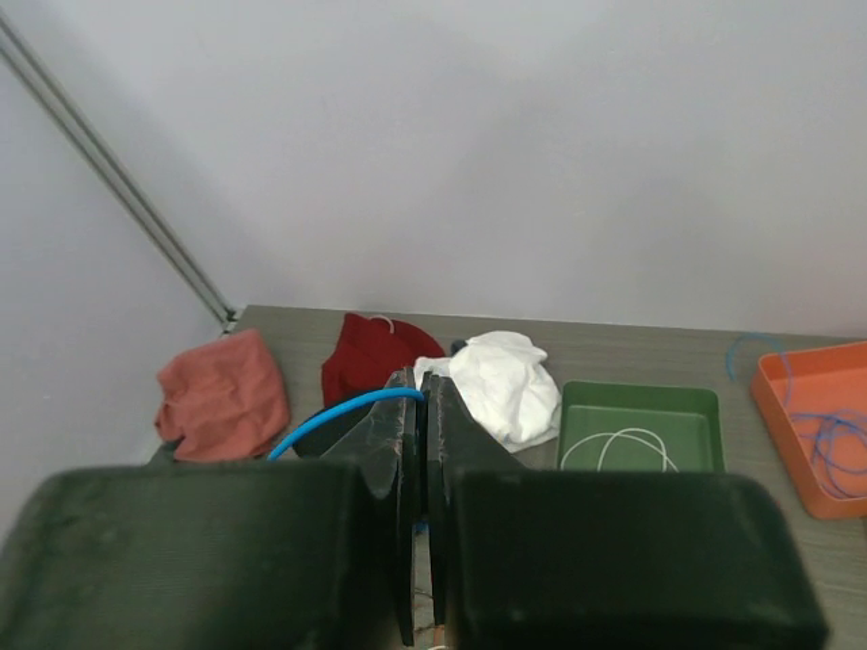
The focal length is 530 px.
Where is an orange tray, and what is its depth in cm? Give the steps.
Position in the image: (799, 394)
Edges: (808, 350), (808, 512)
Size in the image = 512 - 350 = 162 px
Physical size ≈ 19.1 cm
Distance = focal length * physical size / size in the image = 530 * 19.1 / 162 = 62.5 cm
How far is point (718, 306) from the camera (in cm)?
70.9
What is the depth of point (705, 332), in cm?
74.4
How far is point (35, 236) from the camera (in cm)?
70.5
